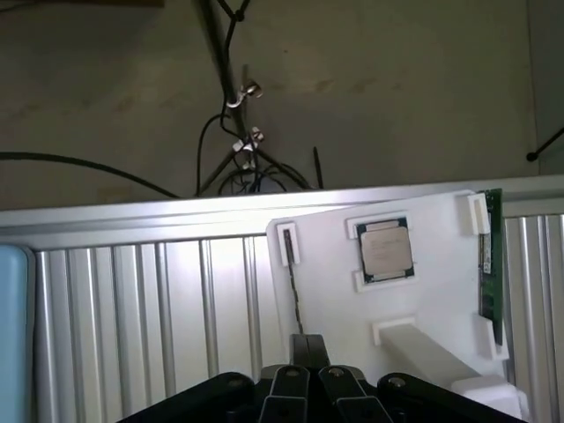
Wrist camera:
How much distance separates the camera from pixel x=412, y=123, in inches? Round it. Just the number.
47
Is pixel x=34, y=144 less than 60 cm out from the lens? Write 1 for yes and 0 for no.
0
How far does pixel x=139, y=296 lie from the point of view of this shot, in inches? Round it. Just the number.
12
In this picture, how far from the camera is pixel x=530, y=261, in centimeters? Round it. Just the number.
33
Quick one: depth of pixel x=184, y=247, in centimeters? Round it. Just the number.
31
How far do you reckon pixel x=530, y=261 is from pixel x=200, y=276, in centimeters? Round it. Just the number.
31
